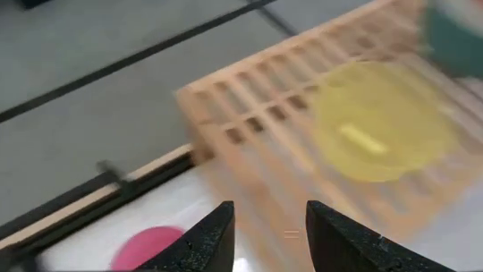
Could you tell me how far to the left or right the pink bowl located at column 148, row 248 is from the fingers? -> 13.3cm to the left
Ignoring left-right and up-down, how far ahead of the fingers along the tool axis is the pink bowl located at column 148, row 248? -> 21.3cm
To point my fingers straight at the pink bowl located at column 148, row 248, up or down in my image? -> down
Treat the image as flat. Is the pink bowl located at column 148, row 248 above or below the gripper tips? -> below
